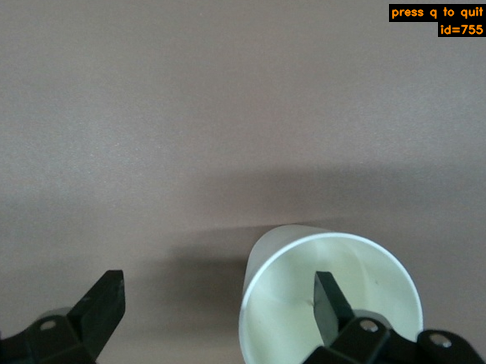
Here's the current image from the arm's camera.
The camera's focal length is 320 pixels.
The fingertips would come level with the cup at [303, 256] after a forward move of 0.05 metres.
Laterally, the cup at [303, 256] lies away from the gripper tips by 0.05 metres right.
